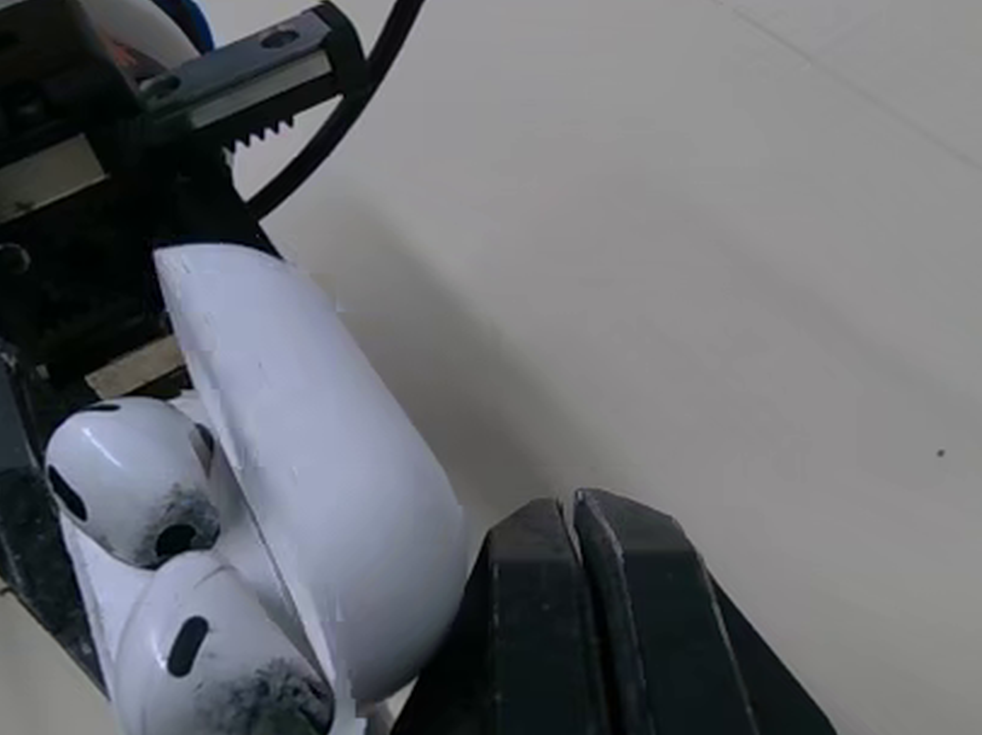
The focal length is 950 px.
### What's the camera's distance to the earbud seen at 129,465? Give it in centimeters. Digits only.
8

